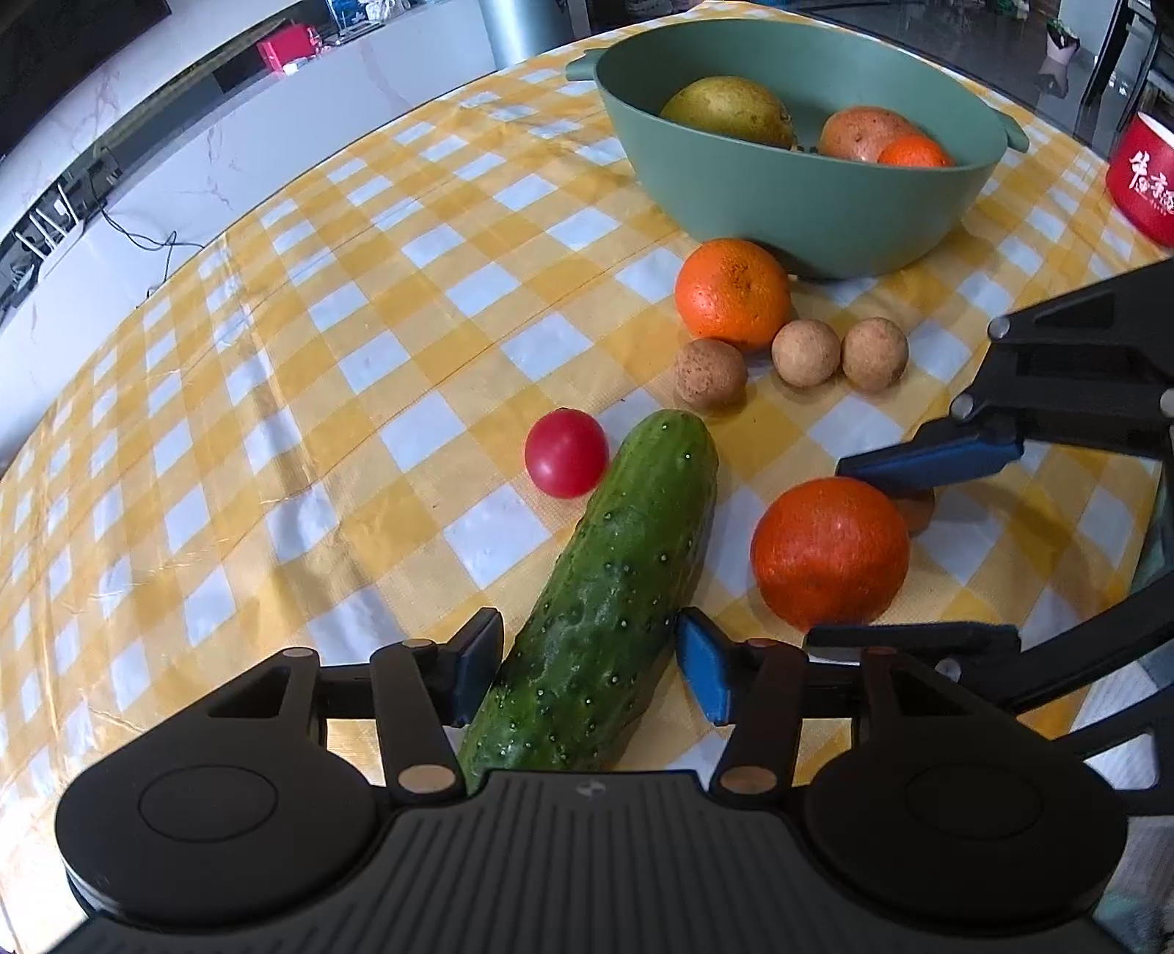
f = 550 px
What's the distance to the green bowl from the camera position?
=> 16.1 cm.
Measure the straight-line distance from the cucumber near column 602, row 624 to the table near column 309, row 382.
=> 19.4 cm.
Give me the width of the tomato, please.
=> 2.8 cm.
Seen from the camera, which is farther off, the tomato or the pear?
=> The pear.
